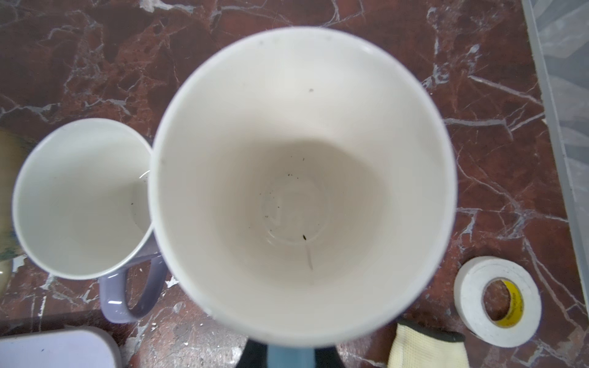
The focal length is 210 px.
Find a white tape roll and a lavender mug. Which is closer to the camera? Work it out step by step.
White tape roll: pixel (506, 332), depth ≈ 18.7 cm
Lavender mug: pixel (80, 211), depth ≈ 15.1 cm
Depths: 15.1 < 18.7
Closer to the camera: lavender mug
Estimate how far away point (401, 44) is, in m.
0.235
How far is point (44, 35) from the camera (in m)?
0.237
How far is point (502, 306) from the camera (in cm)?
20.1
